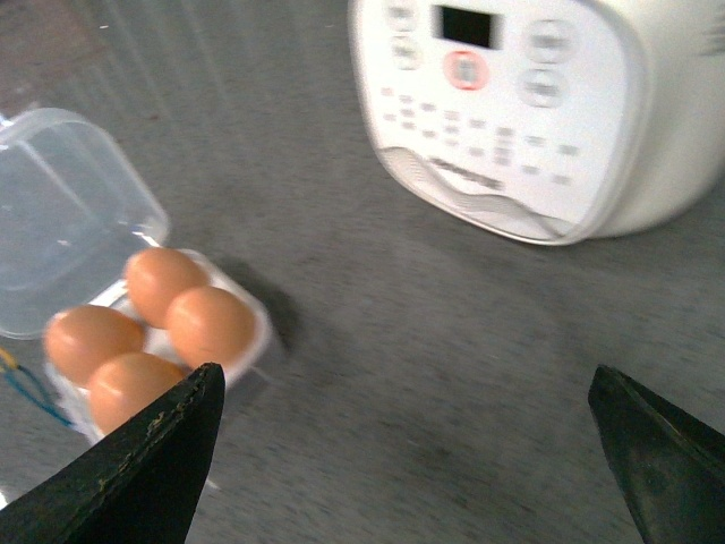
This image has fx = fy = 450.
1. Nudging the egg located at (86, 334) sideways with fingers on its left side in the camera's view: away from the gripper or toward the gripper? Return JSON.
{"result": "toward the gripper"}
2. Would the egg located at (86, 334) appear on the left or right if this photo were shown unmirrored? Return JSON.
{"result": "left"}
